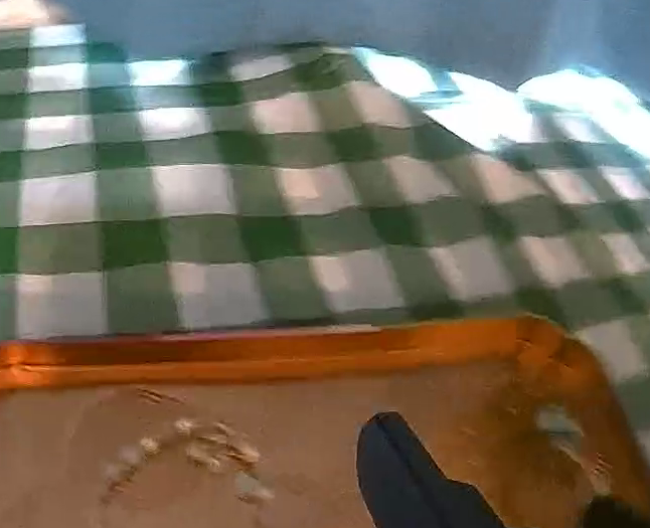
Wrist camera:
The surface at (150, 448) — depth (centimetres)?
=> 18.5 centimetres
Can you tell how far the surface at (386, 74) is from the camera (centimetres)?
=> 36.9 centimetres
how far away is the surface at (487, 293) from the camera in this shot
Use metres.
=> 0.271 metres
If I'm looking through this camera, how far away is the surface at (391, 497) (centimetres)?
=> 9.8 centimetres
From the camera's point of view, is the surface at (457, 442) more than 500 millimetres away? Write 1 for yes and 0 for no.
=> 0
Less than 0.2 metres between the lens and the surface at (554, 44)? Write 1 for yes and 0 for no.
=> 0
